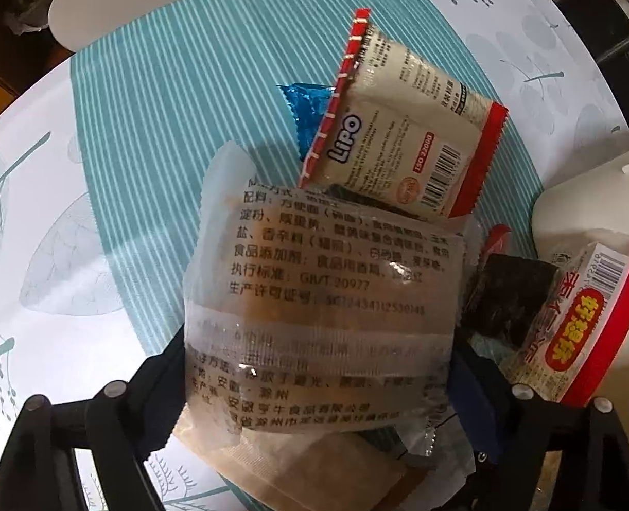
> checking depth order, the spot at (297, 17) or the spot at (326, 479) nearer the camera?
spot at (326, 479)
> Quick one: depth of the spot at (168, 480) (inches)?
4.7
> What is the true 3D distance from the spot at (493, 38) to the spot at (168, 480) (inches)?
13.1
> Depth to the spot at (67, 315), please. Use inches.
4.7
> is the camera less than 3.7 inches away from the spot at (493, 38)
(Y/N)
N
> how far is the spot at (326, 479) from the spot at (332, 499) in real life
Use inches.
0.4
